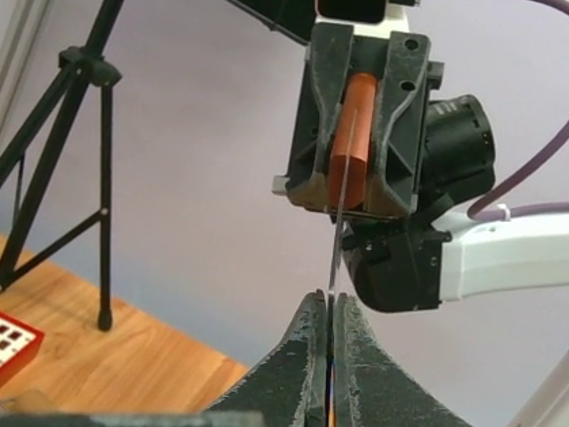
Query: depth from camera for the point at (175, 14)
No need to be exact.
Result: The estimated depth of the point at (175, 14) from the camera is 80 cm.
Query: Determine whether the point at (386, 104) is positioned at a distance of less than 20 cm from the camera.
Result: no
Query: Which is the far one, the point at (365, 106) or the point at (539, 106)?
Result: Out of the point at (365, 106) and the point at (539, 106), the one further from the camera is the point at (539, 106).
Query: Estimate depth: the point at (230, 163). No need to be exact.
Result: From the viewpoint of this photo, the point at (230, 163) is 82 cm away.
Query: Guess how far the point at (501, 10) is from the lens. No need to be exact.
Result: The camera sees the point at (501, 10) at a depth of 71 cm.
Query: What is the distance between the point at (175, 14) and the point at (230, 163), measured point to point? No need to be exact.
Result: The real-world distance between the point at (175, 14) and the point at (230, 163) is approximately 21 cm.
